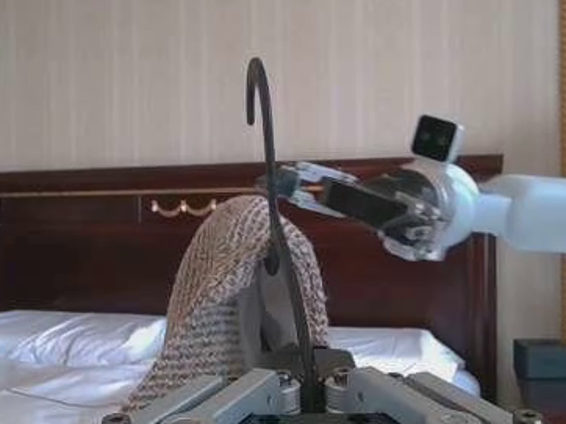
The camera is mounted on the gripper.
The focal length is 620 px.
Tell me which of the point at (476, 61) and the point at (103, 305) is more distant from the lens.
the point at (103, 305)
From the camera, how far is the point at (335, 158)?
6.7 feet
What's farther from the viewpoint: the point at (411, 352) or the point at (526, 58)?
the point at (526, 58)
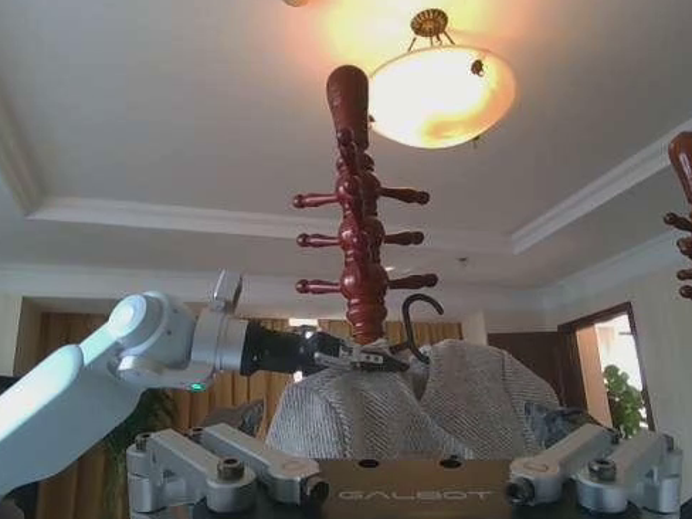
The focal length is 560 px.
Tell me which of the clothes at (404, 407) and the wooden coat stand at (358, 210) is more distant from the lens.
the wooden coat stand
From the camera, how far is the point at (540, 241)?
13.6 feet
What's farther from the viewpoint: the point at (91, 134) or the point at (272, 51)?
the point at (91, 134)
